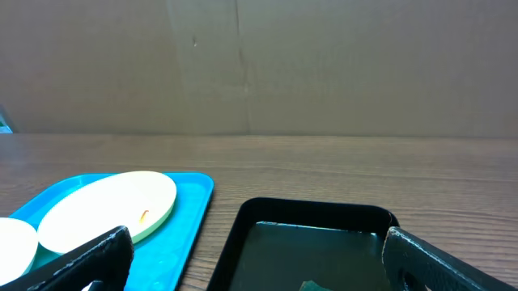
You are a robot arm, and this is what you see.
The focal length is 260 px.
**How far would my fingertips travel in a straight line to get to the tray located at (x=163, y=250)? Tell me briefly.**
roughly 28.2 centimeters

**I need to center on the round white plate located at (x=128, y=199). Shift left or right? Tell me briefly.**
Left, judging by the image.

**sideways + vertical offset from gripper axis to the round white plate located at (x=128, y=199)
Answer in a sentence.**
The gripper should go 21.3 centimeters to the left and 18.9 centimeters down.

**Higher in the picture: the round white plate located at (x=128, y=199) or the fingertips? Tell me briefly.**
The round white plate located at (x=128, y=199) is higher in the picture.

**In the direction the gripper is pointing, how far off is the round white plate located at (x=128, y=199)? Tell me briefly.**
28.0 centimeters.

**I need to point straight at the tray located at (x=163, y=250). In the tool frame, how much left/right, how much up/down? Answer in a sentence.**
To line the gripper up with the tray located at (x=163, y=250) in its own frame, it should move 12.0 centimeters to the left and 18.9 centimeters down.

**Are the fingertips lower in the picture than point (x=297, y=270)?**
No.

